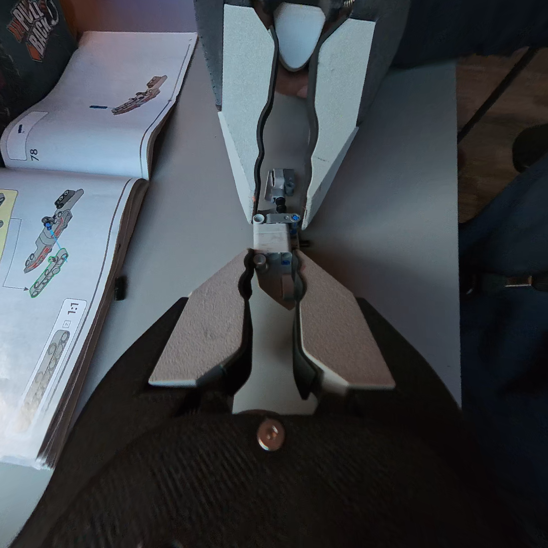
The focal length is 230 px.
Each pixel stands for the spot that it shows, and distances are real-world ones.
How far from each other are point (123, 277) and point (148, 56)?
0.794 feet

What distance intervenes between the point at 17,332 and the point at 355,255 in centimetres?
23.3

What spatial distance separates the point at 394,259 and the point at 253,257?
0.10 m

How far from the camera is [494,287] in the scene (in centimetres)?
18.7

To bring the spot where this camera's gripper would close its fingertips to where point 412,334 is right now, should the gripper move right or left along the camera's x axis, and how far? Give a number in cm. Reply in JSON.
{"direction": "right", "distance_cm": 9.0}

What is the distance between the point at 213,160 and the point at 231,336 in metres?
0.17

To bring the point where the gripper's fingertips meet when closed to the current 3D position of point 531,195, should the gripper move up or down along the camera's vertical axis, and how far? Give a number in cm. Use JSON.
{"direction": "up", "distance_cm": 5.0}

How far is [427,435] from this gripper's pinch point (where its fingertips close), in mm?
118

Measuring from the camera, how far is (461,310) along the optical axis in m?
0.21

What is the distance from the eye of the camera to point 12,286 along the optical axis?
0.524 ft

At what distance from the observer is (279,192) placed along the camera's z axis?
166 mm

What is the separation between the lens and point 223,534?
3.8 cm

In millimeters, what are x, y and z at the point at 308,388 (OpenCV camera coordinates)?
(12, 38, 76)

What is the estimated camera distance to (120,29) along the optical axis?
0.26m

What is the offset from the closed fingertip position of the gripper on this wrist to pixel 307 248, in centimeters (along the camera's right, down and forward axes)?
(2.5, -0.4, 1.7)

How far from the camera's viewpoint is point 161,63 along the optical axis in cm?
23.5

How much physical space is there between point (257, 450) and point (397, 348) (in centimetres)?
5.2

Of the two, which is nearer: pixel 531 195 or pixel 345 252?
pixel 345 252

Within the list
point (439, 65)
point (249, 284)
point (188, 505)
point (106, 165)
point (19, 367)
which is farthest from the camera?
point (439, 65)

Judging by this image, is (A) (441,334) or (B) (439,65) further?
(B) (439,65)

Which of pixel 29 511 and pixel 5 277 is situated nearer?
pixel 29 511

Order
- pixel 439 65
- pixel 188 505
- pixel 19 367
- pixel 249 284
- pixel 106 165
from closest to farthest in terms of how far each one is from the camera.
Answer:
pixel 188 505 < pixel 249 284 < pixel 19 367 < pixel 106 165 < pixel 439 65

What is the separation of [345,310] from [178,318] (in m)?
0.06

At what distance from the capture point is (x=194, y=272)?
0.17m

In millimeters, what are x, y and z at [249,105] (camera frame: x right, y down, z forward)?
(-13, -88, 120)

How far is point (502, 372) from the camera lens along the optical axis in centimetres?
17.5

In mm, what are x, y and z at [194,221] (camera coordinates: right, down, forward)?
(-62, -40, 178)
